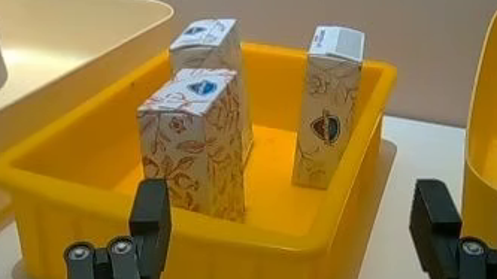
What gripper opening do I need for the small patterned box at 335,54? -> From the image, the width of the small patterned box at 335,54 is estimated at 33 millimetres.
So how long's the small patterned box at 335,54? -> At full length, the small patterned box at 335,54 measures close to 111 millimetres.
